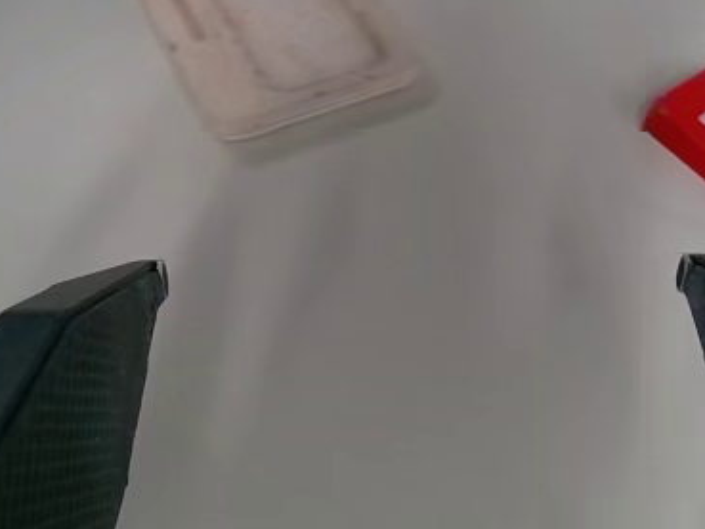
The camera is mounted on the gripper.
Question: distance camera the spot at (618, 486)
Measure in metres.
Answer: ~0.148 metres

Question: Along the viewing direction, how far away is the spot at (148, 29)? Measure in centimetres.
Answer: ~21.9 centimetres

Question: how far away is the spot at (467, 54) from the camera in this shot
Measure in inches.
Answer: ~8.5 inches

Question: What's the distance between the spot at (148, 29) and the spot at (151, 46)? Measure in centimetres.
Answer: ~0.8 centimetres

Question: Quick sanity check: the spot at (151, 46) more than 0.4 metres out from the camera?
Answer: No

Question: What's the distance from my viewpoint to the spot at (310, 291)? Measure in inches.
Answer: ~6.8 inches

